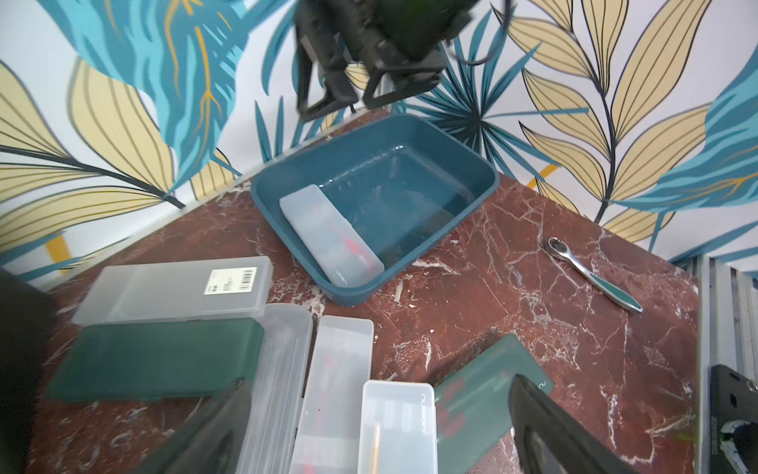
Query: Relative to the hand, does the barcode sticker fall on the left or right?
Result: Left.
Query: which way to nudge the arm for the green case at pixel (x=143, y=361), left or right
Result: Left.
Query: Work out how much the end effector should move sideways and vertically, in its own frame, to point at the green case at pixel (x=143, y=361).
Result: 24.5 cm to the left, 14.6 cm down.
